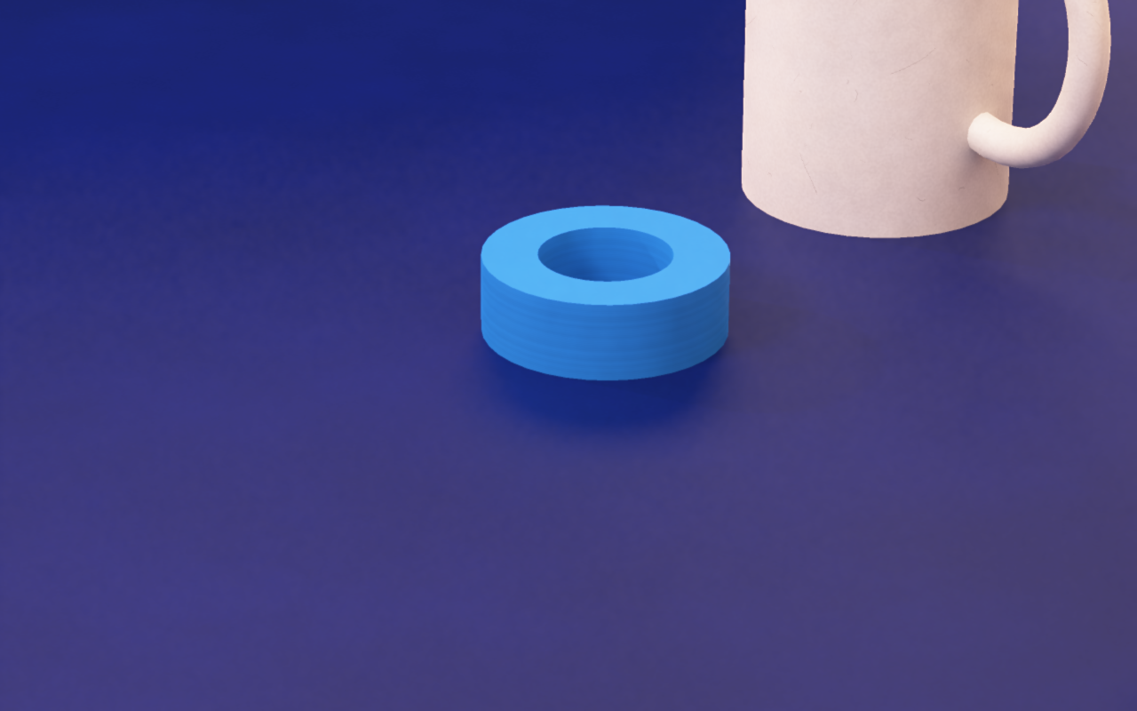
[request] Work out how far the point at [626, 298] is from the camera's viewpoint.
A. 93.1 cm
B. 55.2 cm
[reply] A. 93.1 cm
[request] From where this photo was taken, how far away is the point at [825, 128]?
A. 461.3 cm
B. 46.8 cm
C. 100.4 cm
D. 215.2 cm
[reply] C. 100.4 cm
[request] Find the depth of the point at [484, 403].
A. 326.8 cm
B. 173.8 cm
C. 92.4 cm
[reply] C. 92.4 cm
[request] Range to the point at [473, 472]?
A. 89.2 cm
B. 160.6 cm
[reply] A. 89.2 cm
